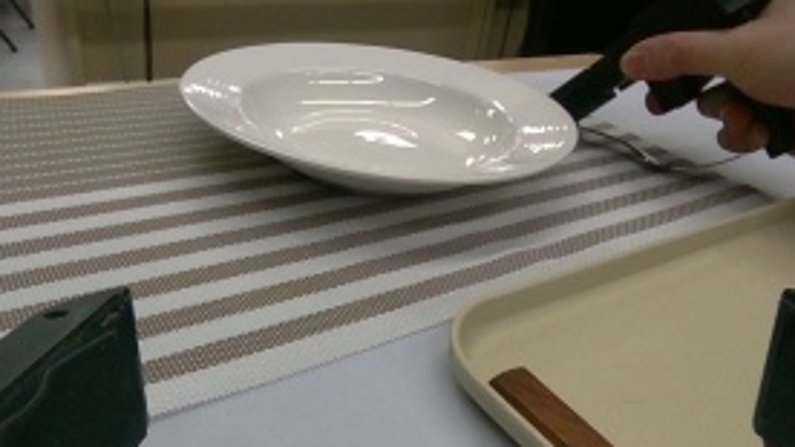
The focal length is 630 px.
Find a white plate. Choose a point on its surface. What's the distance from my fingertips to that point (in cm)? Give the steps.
Where the fingertips would meet: pixel (438, 311), depth ≈ 11.2 cm
White plate: pixel (381, 119), depth ≈ 39.5 cm
Ahead = object depth - fingertip depth = 39.5 - 11.2 = 28.3 cm
Right of the fingertips ≈ -1.1 cm
Down from the fingertips ≈ -11.6 cm
Total distance = √(ahead² + right² + down²) = √(28.3² + (-1.1)² + (-11.6)²) = 30.6 cm
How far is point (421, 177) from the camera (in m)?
0.267
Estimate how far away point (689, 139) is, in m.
0.465
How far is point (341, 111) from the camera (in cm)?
39.3
